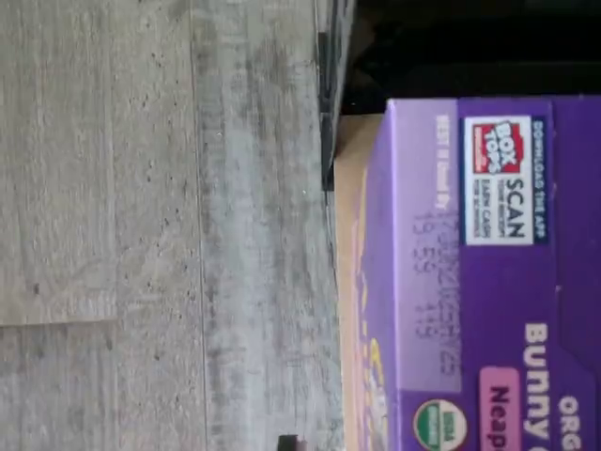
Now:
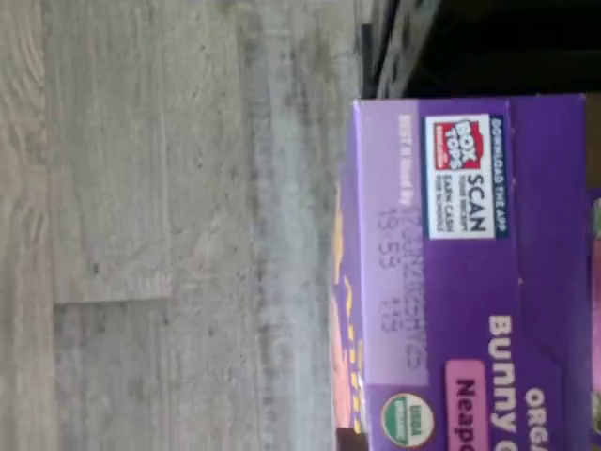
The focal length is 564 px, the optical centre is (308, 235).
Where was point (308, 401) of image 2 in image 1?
[261, 430]
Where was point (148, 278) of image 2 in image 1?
[92, 298]
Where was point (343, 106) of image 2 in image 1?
[300, 118]
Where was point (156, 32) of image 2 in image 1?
[104, 39]
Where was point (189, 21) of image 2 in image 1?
[139, 27]
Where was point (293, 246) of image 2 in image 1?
[247, 264]
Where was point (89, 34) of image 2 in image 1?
[34, 40]
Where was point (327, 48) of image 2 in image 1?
[284, 57]
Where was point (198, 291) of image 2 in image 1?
[145, 312]
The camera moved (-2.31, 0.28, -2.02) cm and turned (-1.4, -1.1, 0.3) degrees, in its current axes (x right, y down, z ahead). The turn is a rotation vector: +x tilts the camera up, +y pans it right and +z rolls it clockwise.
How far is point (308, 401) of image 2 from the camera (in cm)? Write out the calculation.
Match in image 1: (261, 430)
Lens distortion: small
Without the rotation = (261, 430) rotated by (1.4, 1.1, -0.3) degrees = (273, 415)
Parallax in x = 273 − 308 = -35 px
Pixels from centre = 273 − 308 = -35 px
Depth = (focal length × move right − pixels from centre × move ahead) / parallax = (564 × (-2.31) − (-35) × (-2.02)) / (-35) = (-1302.84 − 70.7) / (-35) = -1373.54 / (-35) = 39.2 cm
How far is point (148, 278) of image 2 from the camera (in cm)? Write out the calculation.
Match in image 1: (92, 298)
Lens distortion: small
Without the rotation = (92, 298) rotated by (1.4, 1.1, -0.3) degrees = (105, 285)
Parallax in x = 105 − 148 = -43 px
Pixels from centre = 105 − 308 = -203 px
Depth = (focal length × move right − pixels from centre × move ahead) / parallax = (564 × (-2.31) − (-203) × (-2.02)) / (-43) = (-1302.84 − 410.06) / (-43) = -1712.9 / (-43) = 39.8 cm
